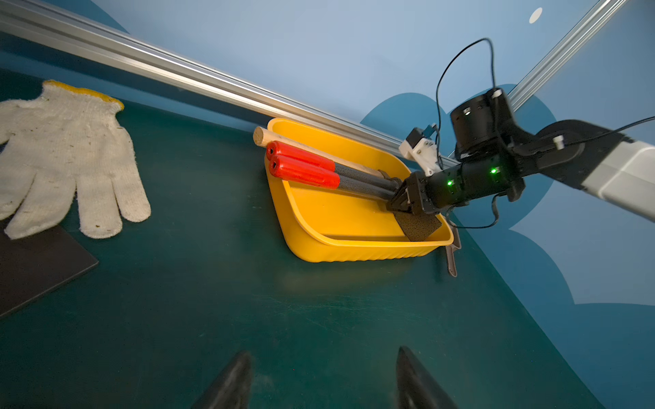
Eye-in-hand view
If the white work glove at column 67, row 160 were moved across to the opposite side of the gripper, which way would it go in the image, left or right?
right

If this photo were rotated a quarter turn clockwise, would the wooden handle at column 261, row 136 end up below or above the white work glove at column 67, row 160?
below

